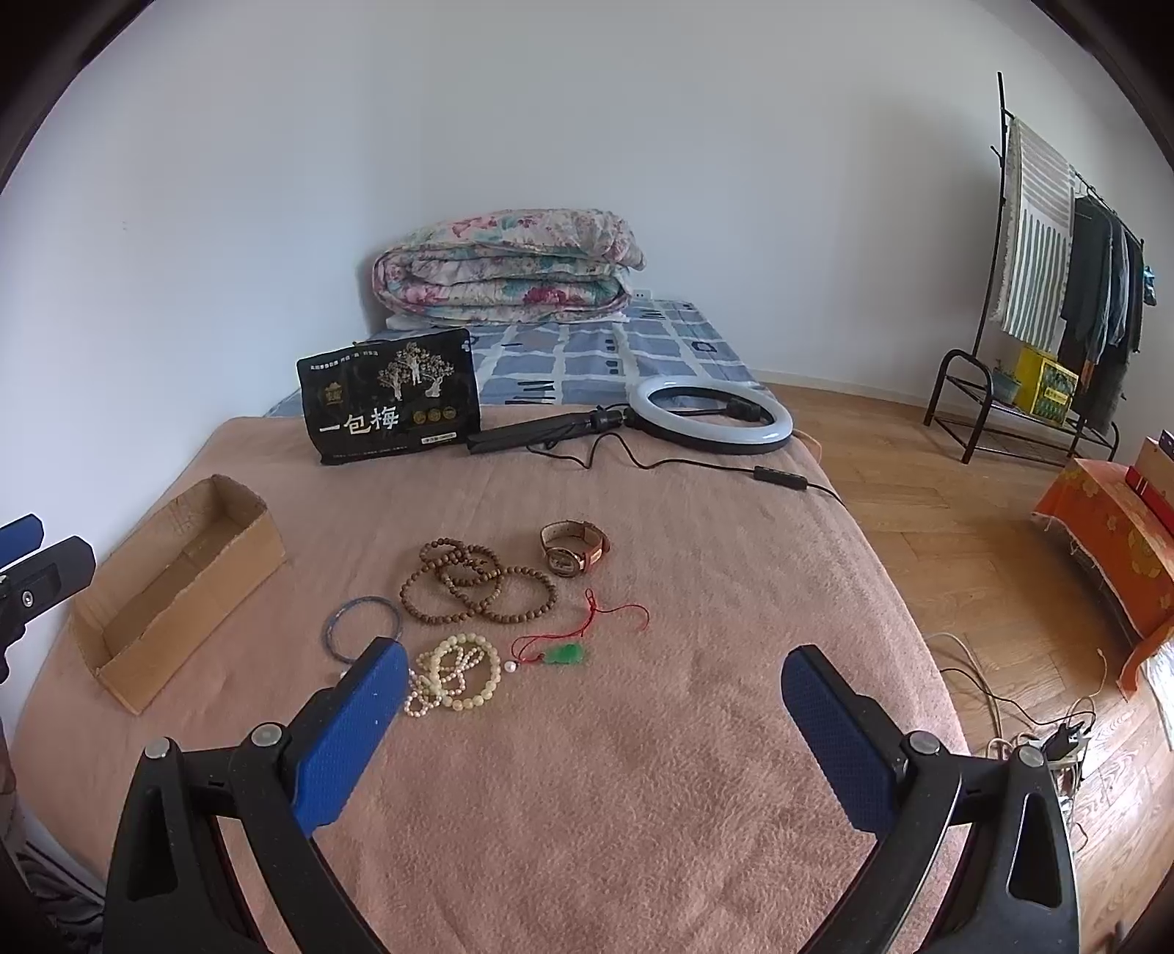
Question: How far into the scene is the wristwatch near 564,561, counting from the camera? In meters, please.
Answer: About 0.389 m

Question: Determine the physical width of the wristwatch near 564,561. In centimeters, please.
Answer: About 5.8 cm

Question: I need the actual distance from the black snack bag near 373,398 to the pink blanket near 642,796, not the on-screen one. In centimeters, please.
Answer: About 52.5 cm

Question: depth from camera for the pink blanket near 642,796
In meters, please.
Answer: About 0.236 m

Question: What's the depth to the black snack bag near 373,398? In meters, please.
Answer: About 0.518 m

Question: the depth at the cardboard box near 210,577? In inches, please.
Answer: About 11.4 in

